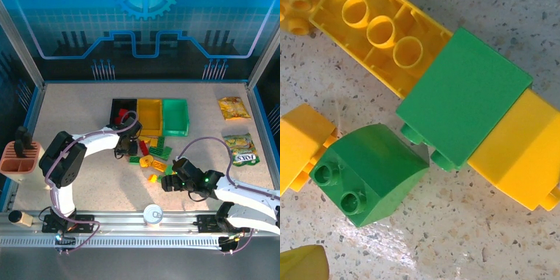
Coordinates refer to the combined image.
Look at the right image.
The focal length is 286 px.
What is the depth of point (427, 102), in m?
0.10
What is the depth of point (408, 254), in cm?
13.4
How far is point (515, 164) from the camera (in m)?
0.09
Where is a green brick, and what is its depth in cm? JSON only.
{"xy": [370, 169], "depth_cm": 11.1}
